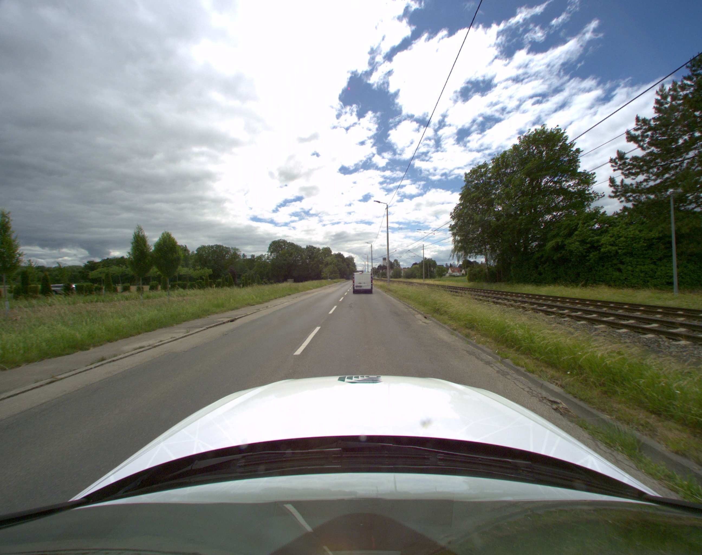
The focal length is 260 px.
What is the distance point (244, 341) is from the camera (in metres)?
6.66

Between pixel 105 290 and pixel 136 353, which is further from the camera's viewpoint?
pixel 105 290

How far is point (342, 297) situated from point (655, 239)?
2207 centimetres

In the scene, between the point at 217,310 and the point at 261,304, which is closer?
the point at 217,310

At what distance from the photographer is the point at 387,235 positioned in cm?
2673

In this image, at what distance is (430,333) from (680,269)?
21.4 metres

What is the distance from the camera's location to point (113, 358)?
535 cm

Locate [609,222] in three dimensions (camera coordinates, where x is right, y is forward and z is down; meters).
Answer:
(21.74, 22.49, -4.52)

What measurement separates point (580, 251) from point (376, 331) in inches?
1008

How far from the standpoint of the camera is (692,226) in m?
16.2

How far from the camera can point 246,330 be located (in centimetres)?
812

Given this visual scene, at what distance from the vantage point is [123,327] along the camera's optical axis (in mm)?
7498

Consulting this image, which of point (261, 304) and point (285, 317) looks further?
point (261, 304)

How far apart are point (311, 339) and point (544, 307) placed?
11.4 m

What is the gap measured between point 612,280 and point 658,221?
16.8 feet

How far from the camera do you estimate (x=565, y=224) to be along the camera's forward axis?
24.1m

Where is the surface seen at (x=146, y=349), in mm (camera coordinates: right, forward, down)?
(-4864, 6088, 1683)

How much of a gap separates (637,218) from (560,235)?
512 cm

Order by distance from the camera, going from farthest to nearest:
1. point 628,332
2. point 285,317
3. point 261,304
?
1. point 261,304
2. point 285,317
3. point 628,332

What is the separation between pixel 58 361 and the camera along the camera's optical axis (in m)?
5.25

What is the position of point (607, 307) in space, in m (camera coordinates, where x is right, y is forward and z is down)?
(10.77, 11.26, 1.36)

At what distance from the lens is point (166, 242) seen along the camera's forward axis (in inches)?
772

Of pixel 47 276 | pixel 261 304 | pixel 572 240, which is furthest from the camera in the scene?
pixel 47 276
